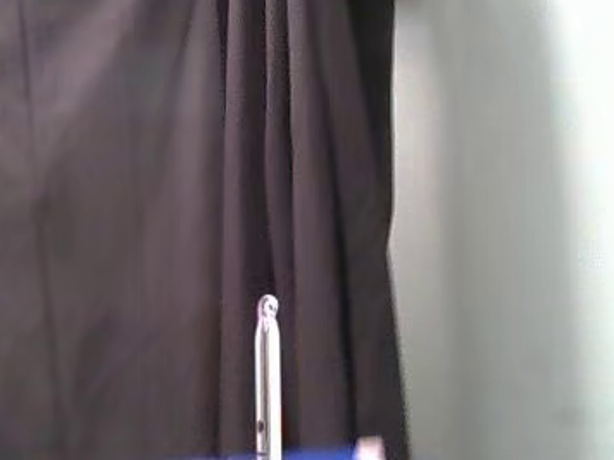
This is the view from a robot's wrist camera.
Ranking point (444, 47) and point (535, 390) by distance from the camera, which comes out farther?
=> point (444, 47)
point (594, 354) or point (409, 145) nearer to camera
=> point (594, 354)
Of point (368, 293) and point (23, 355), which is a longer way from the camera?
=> point (23, 355)
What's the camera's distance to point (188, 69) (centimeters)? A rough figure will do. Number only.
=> 126
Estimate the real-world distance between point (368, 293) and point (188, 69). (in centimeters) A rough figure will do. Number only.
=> 57
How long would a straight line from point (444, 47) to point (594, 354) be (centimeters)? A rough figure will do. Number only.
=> 61
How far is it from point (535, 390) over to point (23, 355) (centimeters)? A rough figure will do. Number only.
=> 91
